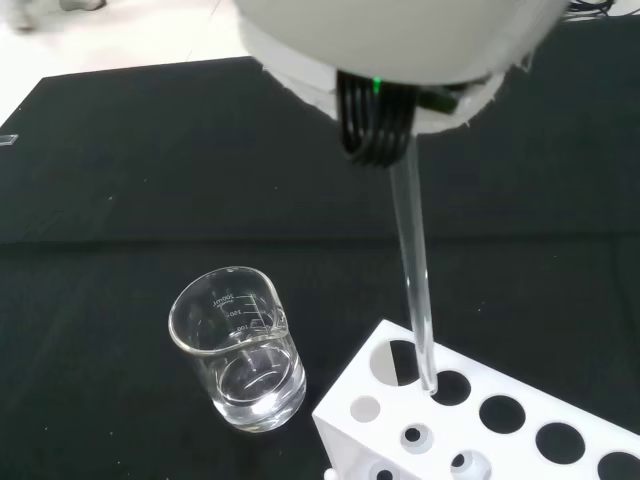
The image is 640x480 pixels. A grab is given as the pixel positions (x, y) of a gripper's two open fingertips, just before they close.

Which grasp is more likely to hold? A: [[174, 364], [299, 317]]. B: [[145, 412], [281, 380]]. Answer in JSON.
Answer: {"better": "A", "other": "slips"}

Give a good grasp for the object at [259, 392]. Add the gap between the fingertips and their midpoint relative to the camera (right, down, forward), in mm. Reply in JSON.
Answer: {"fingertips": [[170, 369], [298, 306]], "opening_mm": 89, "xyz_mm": [-56, 61, 390]}

